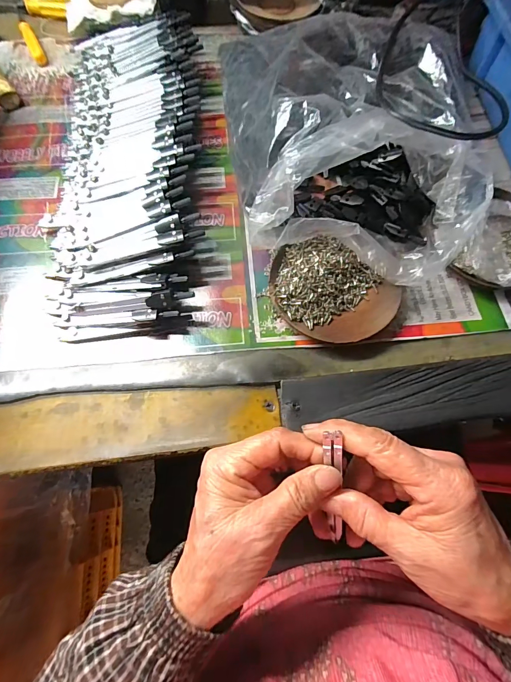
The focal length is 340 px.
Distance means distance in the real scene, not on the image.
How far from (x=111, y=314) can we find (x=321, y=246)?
0.200 metres

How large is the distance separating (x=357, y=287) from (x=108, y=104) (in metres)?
0.333

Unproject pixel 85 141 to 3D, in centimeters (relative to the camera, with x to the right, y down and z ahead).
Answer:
(-18.1, -21.2, 35.9)

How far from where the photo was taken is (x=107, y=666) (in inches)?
6.98

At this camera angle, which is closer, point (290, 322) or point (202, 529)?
point (202, 529)

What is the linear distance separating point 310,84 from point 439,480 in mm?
338

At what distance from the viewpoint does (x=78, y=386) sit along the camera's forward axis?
27.8 cm

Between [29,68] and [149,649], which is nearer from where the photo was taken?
[149,649]

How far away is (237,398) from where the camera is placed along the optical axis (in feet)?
0.920

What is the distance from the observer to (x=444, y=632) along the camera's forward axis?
0.831 feet

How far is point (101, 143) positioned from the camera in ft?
1.153

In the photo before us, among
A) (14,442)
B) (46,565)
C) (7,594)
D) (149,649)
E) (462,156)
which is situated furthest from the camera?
(46,565)

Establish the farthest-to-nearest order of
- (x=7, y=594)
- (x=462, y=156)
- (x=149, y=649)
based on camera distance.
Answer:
(x=7, y=594) > (x=462, y=156) > (x=149, y=649)

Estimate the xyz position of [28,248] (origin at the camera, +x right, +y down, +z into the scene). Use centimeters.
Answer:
(-22.3, -9.1, 33.2)

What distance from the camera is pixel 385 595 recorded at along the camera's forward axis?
284mm

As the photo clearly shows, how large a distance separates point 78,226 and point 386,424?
1.072 ft

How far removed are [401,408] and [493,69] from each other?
41.0cm

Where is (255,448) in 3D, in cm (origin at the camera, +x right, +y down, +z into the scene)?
(0.0, 6.5, 20.6)

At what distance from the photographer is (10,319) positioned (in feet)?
0.994

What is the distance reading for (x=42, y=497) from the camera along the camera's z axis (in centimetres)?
52.1

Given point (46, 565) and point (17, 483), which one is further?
point (46, 565)

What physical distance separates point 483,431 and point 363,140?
0.914 meters

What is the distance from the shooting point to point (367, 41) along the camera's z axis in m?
0.360
